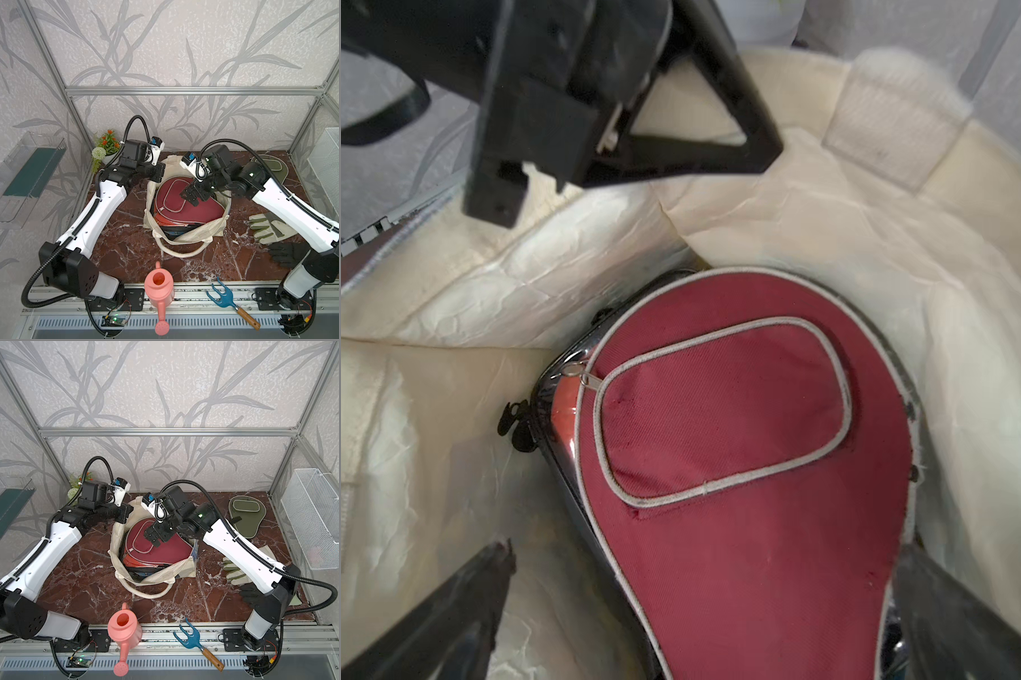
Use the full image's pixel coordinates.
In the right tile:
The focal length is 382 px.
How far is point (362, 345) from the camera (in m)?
0.160
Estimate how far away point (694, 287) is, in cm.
23.8
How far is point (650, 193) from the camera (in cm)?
16.6
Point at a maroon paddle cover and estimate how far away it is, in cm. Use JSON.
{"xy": [743, 441], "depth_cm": 21.8}
